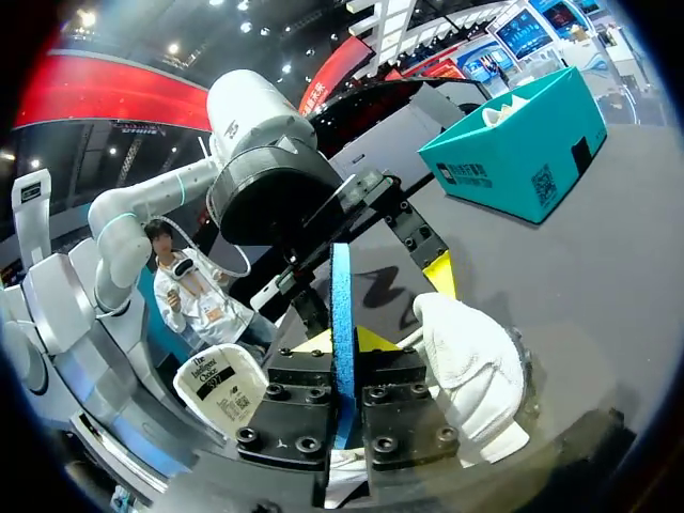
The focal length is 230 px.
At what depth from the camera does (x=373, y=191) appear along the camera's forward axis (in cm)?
14.2

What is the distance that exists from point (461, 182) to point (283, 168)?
0.396m

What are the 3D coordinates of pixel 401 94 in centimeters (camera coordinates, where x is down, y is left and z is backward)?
(-178.4, -64.0, -217.9)

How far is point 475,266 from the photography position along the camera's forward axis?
268 mm

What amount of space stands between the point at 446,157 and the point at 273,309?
2.212 m

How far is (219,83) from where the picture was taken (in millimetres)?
212

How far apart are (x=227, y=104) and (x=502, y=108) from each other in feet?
1.652

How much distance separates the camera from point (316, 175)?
0.142 m

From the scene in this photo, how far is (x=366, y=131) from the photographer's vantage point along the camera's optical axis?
90.14 inches

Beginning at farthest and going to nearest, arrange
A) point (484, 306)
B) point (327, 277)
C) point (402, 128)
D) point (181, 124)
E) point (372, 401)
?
point (181, 124), point (402, 128), point (327, 277), point (484, 306), point (372, 401)

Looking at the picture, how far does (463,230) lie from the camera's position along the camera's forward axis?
0.363 m

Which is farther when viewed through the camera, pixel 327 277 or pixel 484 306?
pixel 327 277

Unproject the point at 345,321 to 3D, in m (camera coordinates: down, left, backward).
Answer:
(0.029, 0.000, -0.084)

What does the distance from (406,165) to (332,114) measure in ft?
3.347

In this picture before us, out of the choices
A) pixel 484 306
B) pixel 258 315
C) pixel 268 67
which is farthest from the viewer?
pixel 268 67

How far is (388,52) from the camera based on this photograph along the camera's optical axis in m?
3.627

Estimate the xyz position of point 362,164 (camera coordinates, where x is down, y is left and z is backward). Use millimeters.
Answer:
(-894, -174, -2348)

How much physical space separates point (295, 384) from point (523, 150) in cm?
30.2

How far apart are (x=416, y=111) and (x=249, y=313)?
2.584 metres

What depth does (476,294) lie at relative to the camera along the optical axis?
228 millimetres

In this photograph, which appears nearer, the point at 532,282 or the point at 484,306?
the point at 532,282

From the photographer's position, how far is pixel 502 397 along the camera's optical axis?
6.5 centimetres

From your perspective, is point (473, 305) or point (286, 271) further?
point (473, 305)
